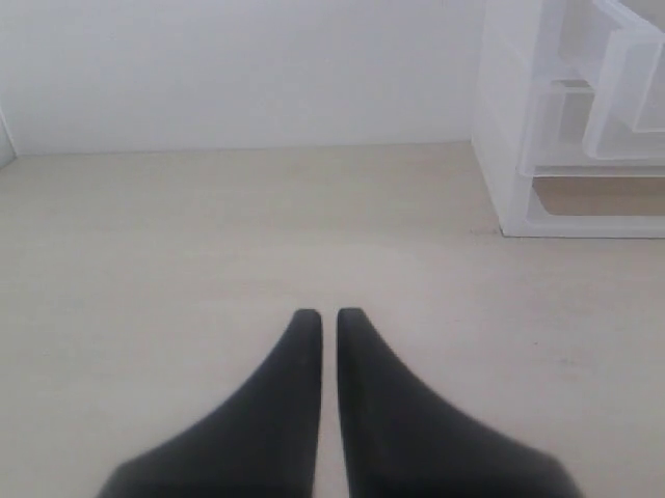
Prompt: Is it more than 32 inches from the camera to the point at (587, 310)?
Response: No

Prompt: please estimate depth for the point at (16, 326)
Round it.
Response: 14 inches

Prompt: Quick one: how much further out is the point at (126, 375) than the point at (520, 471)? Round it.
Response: 11 inches

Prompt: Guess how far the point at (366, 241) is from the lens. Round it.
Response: 17 inches

